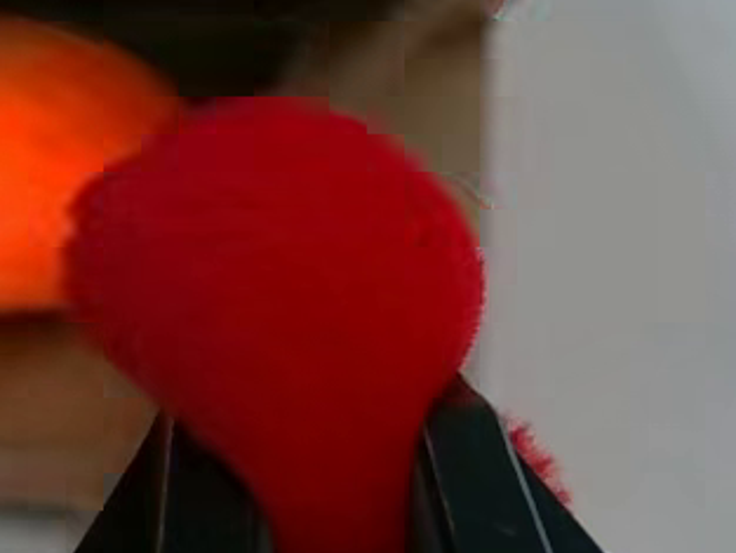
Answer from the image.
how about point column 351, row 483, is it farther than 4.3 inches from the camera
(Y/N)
N
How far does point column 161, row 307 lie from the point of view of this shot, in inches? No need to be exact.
3 inches
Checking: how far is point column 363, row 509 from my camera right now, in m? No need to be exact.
0.07 metres
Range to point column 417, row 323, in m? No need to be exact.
0.07 metres
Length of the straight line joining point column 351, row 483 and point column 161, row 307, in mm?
20 millimetres
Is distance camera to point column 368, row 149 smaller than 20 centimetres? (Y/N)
Y
